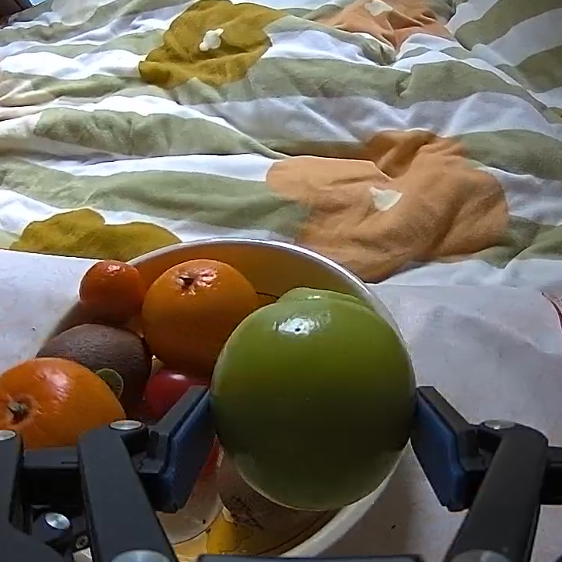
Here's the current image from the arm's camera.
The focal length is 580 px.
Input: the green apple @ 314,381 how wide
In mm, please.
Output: The green apple @ 314,381: about 47 mm.
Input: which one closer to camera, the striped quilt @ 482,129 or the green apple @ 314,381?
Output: The closer one is the green apple.
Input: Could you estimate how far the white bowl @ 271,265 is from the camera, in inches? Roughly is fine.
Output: I'd say 13 in.
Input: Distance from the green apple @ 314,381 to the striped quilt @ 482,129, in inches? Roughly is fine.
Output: 26 in
